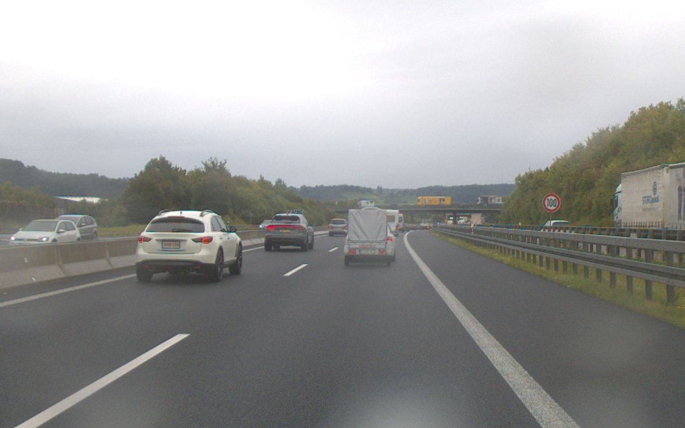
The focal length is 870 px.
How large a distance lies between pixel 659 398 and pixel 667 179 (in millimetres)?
37826

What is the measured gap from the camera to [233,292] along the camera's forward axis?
58.7 feet

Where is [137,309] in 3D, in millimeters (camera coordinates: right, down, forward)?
(-3379, 1497, 14498)

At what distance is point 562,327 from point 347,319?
3193 millimetres

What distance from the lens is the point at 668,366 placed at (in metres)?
9.13

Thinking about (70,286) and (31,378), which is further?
(70,286)

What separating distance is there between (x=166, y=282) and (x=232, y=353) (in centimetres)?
1021

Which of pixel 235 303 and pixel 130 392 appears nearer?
pixel 130 392

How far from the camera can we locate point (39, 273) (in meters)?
19.3

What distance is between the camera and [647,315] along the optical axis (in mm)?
13774

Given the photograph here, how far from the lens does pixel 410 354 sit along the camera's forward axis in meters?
9.69

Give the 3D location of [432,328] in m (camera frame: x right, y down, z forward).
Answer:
(1.27, 1.54, 12.11)

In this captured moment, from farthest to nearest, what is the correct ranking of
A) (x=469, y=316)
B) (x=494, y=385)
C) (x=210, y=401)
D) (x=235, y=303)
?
(x=235, y=303), (x=469, y=316), (x=494, y=385), (x=210, y=401)

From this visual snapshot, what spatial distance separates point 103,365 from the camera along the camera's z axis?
910 cm

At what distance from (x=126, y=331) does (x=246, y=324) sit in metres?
1.69

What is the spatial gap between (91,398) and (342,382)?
2227 millimetres

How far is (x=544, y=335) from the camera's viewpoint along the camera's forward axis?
11.3 meters

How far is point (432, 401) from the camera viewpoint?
7241 millimetres

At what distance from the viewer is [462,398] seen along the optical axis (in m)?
7.38

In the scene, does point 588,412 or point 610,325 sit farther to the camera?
point 610,325

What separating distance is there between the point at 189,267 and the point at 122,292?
1.70 meters

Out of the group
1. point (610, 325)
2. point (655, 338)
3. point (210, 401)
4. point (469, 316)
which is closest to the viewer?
point (210, 401)

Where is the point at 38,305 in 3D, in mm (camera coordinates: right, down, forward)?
(-5188, 1498, 15117)
